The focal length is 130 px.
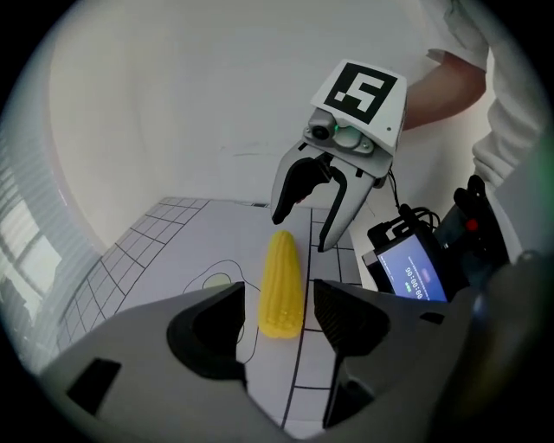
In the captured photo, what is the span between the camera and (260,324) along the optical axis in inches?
4.36

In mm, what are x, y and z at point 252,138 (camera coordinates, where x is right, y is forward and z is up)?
(-57, 252, 176)

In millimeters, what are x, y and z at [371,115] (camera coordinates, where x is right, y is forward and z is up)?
(75, 75, 84)

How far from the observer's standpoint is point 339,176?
126mm

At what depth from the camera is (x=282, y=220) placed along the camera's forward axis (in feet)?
0.539

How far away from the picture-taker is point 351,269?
7.30 inches

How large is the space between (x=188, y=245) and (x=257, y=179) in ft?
0.699

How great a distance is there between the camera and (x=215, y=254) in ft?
0.704

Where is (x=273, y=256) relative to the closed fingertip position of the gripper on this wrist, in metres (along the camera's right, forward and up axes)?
(-0.014, 0.058, 0.005)

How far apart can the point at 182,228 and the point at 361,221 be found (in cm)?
45.3

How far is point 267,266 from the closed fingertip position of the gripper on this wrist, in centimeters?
5.6

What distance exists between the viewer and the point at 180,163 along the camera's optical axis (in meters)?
0.314

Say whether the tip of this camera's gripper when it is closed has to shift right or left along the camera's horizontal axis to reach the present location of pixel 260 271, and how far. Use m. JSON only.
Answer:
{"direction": "left", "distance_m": 0.037}

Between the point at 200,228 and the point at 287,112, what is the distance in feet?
1.002

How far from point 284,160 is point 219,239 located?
190 millimetres

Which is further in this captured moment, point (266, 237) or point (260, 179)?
point (260, 179)

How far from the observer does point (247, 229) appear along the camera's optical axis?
0.263m

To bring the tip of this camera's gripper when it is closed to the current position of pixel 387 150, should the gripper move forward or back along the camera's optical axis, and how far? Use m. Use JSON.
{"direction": "back", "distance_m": 0.022}

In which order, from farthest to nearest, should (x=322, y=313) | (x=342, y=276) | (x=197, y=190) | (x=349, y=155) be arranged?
(x=197, y=190) → (x=342, y=276) → (x=349, y=155) → (x=322, y=313)

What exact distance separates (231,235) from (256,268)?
0.093 m

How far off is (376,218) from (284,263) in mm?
301

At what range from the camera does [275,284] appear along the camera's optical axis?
0.436ft

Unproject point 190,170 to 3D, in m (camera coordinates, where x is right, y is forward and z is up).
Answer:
(-0.256, 0.321, 0.144)

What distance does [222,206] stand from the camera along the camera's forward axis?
33.4cm

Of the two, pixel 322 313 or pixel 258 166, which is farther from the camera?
pixel 258 166

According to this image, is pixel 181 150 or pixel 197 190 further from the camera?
pixel 197 190

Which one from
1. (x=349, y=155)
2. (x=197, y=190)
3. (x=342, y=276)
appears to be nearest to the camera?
(x=349, y=155)
